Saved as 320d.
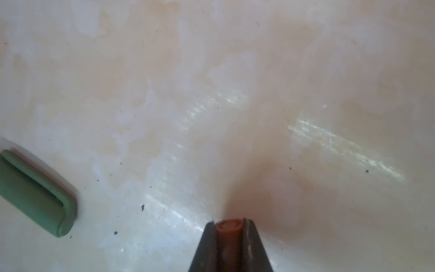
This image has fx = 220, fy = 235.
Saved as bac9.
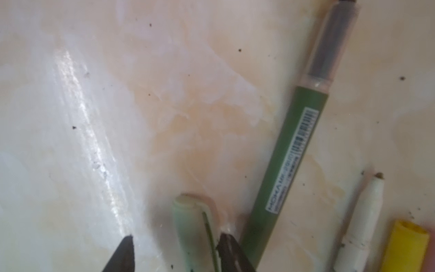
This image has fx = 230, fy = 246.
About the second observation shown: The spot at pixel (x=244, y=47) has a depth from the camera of 9.6cm.
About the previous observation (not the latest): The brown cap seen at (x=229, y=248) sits 8.9cm from the camera.
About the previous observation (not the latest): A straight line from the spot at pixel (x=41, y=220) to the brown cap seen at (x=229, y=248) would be 9.9cm long.
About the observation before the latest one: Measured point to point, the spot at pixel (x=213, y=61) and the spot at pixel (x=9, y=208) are 14.4cm apart.
